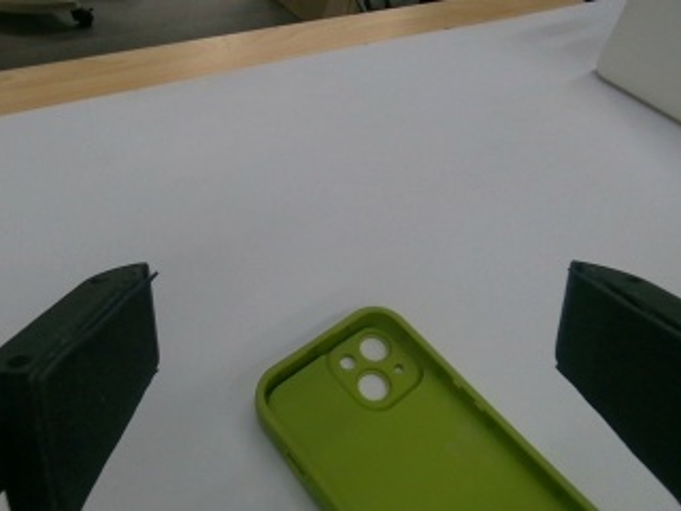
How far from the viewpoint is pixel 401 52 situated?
40.6 cm

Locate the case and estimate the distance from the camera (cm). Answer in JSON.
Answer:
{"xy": [401, 437], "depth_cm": 18.3}

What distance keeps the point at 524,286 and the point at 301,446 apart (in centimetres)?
14.5

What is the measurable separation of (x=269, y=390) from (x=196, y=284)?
66mm

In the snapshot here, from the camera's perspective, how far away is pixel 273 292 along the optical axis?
0.220m

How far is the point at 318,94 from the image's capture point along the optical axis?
0.342 metres

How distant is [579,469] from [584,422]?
21 mm

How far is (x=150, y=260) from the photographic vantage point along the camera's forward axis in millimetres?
221

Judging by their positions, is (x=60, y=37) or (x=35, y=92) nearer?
(x=35, y=92)

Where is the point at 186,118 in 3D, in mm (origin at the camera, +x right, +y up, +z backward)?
(-103, 91, -300)

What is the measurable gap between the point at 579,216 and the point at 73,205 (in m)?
0.295

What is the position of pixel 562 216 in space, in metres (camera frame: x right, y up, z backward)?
(0.136, 0.024, -0.292)

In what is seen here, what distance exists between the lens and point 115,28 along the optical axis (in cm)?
157.7

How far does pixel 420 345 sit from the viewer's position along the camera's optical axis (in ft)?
0.664

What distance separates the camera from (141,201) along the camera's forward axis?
0.246 m

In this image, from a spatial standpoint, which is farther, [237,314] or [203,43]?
[203,43]

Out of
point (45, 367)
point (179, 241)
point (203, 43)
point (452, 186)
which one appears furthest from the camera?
point (203, 43)

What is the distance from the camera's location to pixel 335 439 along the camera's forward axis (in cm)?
17.8
